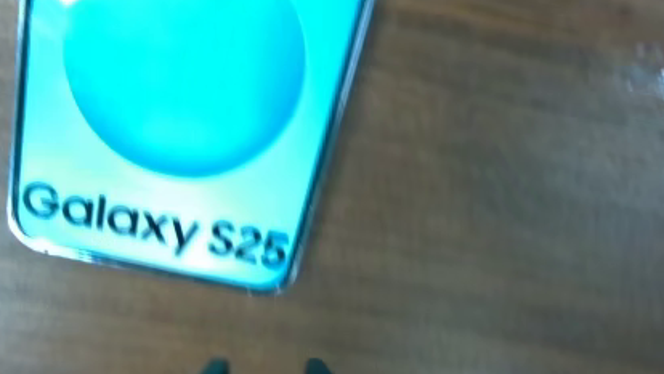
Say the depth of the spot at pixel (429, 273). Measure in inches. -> 5.6 in.
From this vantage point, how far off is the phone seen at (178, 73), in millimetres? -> 109 mm.
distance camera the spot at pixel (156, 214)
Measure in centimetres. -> 11.8 cm.
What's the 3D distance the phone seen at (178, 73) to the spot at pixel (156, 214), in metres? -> 0.033 m.
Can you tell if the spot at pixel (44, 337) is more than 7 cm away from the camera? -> Yes.
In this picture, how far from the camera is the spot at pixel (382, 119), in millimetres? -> 126 mm.
